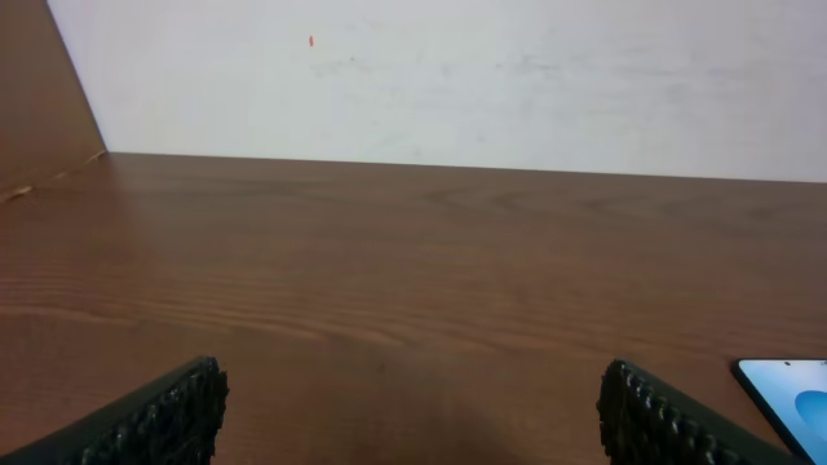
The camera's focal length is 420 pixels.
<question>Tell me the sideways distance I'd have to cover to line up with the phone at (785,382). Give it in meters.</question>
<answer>right: 0.251</answer>
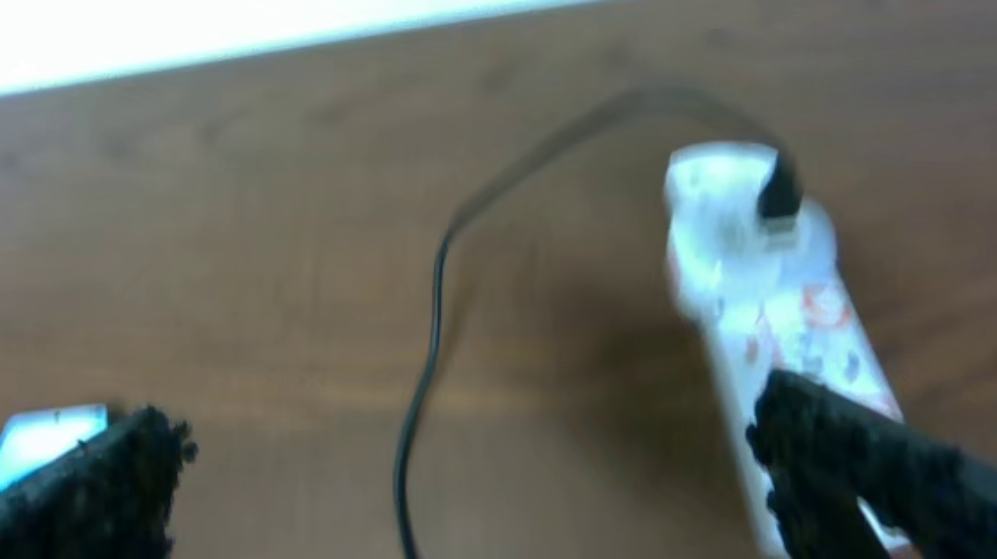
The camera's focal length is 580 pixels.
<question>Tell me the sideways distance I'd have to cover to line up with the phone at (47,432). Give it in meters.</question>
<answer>left: 0.233</answer>
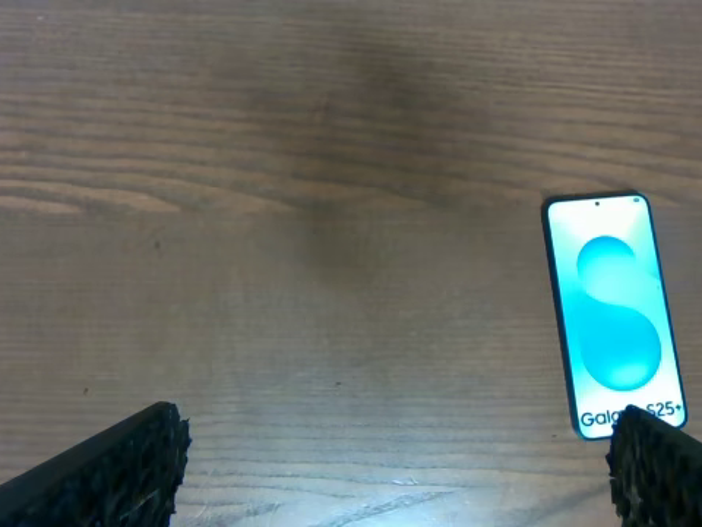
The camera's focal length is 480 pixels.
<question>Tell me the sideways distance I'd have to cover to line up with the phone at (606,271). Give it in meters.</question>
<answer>right: 0.136</answer>
